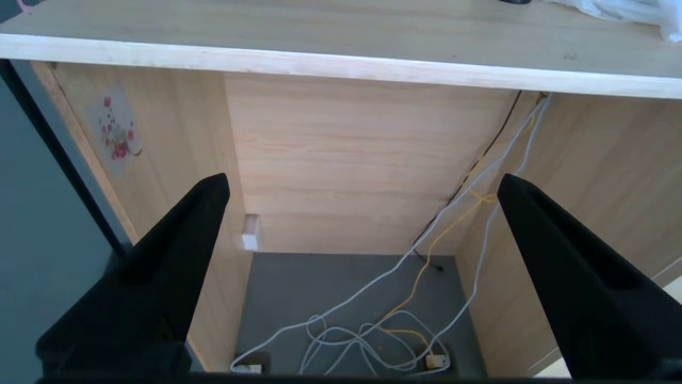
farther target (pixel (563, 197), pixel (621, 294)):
pixel (563, 197)
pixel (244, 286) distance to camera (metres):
1.111
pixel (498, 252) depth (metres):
1.012
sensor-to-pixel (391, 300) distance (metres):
1.165
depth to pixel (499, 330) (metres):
1.007
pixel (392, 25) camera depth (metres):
0.317
